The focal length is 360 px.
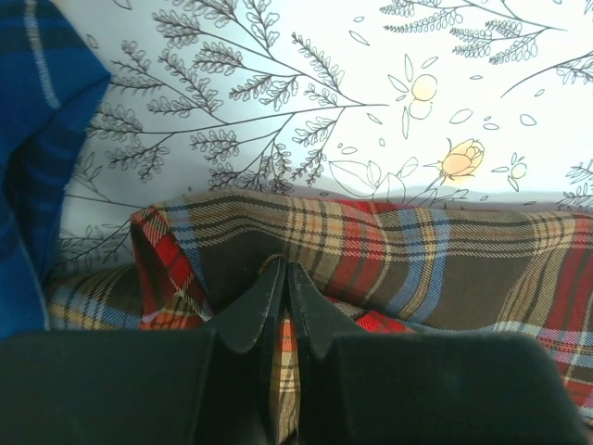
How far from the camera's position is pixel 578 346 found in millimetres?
180

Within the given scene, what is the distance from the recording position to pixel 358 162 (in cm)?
15.6

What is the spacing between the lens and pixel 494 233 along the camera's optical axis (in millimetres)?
168

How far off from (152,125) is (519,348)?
0.139 metres

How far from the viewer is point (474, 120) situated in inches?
5.98

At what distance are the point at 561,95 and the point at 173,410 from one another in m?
0.185

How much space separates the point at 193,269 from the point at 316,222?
0.172 feet

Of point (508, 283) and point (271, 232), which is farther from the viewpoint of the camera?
point (508, 283)

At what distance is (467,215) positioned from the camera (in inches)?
6.61

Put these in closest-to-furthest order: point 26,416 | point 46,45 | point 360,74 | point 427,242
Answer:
1. point 26,416
2. point 46,45
3. point 360,74
4. point 427,242

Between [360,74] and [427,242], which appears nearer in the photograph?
[360,74]

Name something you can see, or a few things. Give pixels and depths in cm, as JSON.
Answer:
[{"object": "blue checked cloth", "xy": [37, 138], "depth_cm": 12.1}, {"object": "plaid shirt", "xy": [389, 260], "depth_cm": 16.0}]

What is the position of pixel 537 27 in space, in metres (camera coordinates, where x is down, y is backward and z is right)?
(-0.075, -0.136, 0.094)

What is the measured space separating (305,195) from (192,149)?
0.169 ft

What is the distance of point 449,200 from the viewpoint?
0.170 metres

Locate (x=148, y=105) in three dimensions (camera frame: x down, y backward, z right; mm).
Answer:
(-45, -136, -53)

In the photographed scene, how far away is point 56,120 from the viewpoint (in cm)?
12.1

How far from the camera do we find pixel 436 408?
0.097 feet
